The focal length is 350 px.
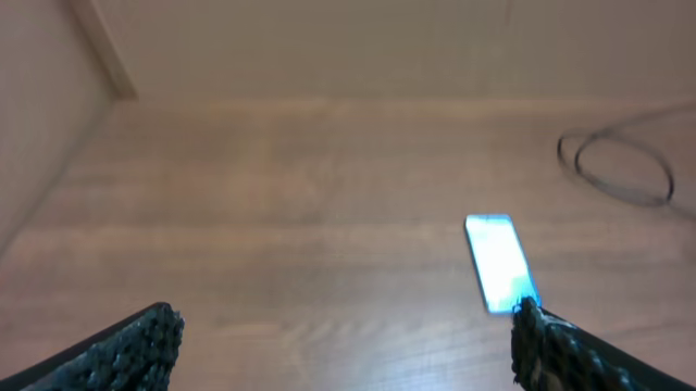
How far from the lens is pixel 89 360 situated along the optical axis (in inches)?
2.56

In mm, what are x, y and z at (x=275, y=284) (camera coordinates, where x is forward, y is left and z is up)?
(516, 107, -128)

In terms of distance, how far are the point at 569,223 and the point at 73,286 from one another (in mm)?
781

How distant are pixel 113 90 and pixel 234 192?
0.475m

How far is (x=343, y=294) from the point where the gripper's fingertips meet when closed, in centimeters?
42.2

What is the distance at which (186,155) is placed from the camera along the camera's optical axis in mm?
704

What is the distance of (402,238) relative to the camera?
0.565 meters

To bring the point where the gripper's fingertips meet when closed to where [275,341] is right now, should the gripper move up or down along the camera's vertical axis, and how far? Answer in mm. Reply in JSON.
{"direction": "down", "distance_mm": 157}

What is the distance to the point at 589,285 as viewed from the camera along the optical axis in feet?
1.667

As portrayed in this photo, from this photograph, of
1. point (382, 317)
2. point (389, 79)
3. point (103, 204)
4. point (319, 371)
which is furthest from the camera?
point (389, 79)

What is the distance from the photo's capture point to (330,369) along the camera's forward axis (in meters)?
0.438

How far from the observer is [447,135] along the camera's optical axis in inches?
28.88

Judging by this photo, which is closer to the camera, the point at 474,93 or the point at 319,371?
the point at 319,371

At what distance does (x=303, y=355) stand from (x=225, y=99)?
2.045ft

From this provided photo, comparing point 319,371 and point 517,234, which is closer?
point 319,371

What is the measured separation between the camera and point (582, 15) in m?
0.696

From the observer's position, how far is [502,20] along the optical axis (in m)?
0.702

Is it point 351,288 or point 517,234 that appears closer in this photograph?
point 351,288

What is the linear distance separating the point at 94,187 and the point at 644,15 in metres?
1.117

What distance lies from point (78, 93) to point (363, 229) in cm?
67.9

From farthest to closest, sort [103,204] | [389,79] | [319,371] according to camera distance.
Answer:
1. [389,79]
2. [103,204]
3. [319,371]

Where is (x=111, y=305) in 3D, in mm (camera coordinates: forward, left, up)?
(497, 338, -156)

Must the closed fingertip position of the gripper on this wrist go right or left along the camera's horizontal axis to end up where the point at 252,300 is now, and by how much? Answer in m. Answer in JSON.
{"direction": "left", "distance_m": 0.135}

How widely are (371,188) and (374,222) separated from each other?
76 mm

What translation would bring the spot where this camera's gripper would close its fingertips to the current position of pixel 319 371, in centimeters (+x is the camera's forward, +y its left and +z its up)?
(34.1, 3.6, -18.5)

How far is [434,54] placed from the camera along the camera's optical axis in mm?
756

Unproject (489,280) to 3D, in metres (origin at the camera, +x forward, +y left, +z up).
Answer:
(0.512, -0.205, -0.123)
